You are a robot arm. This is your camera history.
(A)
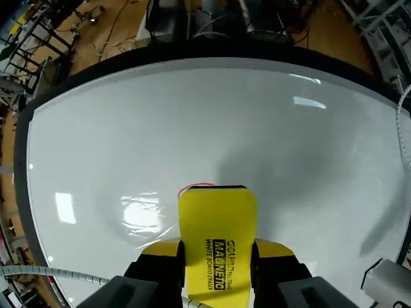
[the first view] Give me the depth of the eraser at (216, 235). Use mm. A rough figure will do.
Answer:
87
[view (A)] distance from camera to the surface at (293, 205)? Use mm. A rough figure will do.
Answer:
158
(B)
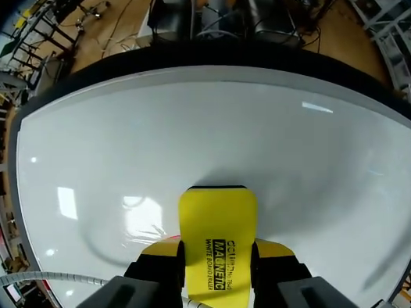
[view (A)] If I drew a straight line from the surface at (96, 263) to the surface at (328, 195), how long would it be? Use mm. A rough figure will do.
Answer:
342
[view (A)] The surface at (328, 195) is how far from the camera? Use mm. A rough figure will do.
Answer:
155
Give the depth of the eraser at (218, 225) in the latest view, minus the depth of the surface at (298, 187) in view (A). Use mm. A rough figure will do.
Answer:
-71
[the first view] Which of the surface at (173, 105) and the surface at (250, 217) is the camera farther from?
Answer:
surface at (173, 105)
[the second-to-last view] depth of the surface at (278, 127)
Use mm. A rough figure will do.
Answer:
164
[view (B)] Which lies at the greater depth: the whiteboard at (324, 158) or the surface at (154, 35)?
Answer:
surface at (154, 35)
